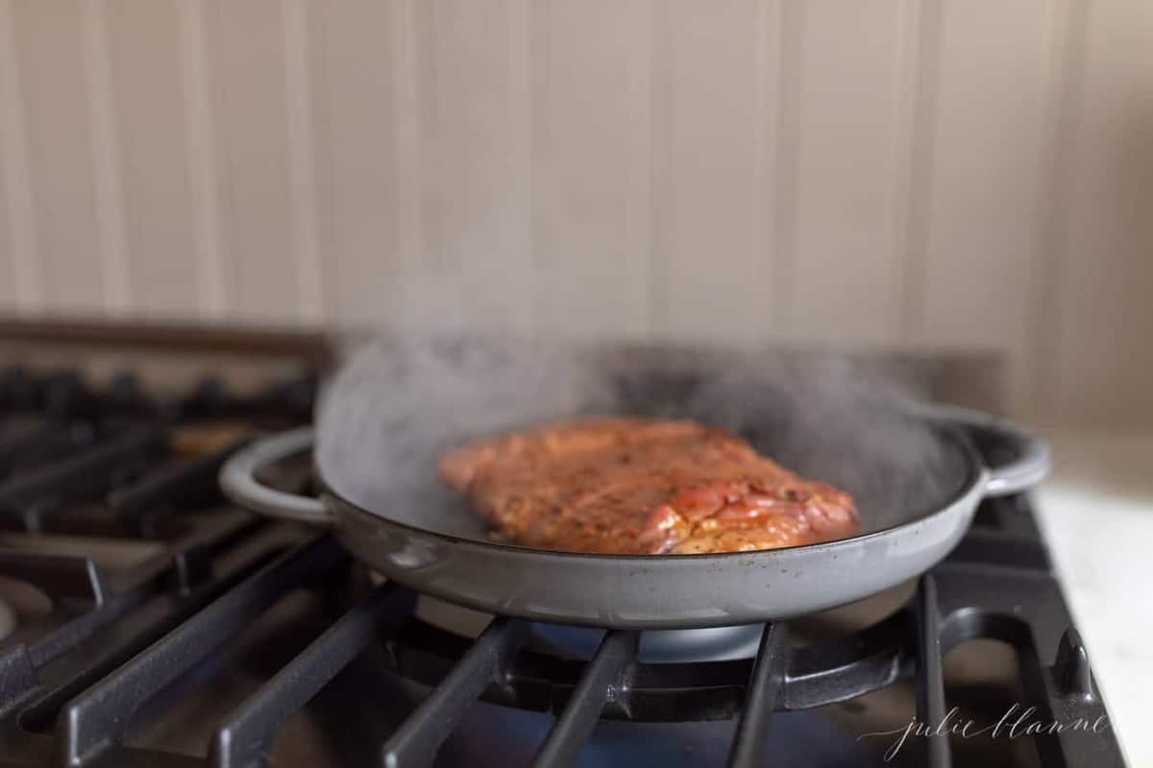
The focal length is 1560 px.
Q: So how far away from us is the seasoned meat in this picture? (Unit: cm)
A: Around 69.9 cm.
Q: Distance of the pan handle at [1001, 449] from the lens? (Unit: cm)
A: Around 82.9 cm.
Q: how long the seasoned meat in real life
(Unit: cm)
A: Around 18.6 cm.
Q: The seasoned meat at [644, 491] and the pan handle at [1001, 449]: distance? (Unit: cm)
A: Around 23.5 cm.
